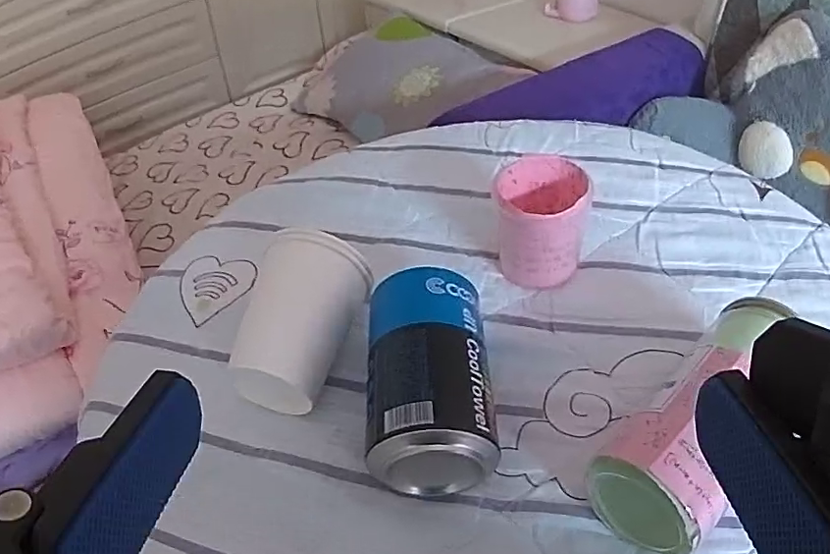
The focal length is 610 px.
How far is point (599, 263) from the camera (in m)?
0.414
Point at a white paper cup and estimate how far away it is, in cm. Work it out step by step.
Position in the image: (312, 284)
Edges: (250, 298), (340, 343)
Apparent size = √((340 − 250)² + (343 − 298)²) = 101 px
Real size ≈ 5.8 cm
Depth = focal length × real size ÷ apparent size = 610 × 5.8 ÷ 101 = 35.0 cm
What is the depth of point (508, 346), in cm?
36.3
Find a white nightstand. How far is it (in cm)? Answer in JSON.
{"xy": [497, 14], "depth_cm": 152.6}
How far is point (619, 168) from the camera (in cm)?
50.0
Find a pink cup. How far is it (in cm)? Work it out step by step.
Position in the image: (542, 195)
Edges: (541, 155), (541, 288)
Apparent size = 288 − 155 = 133 px
Real size ≈ 9.0 cm
Depth = focal length × real size ÷ apparent size = 610 × 9.0 ÷ 133 = 41.3 cm
